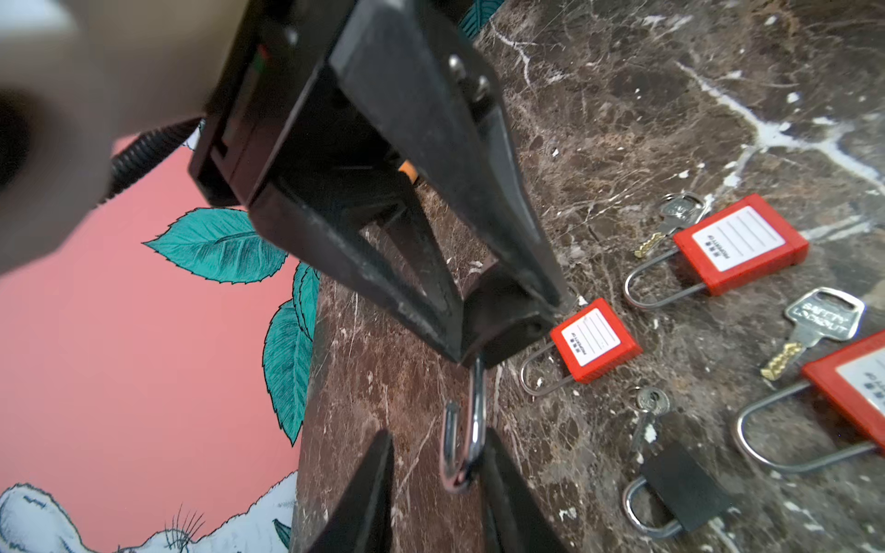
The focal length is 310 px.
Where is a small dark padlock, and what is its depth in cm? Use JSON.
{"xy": [680, 482], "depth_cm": 16.9}
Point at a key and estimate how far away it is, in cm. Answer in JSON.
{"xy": [683, 208], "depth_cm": 21.8}
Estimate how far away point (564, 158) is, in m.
0.31
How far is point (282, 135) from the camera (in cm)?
7.6
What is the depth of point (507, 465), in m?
0.08
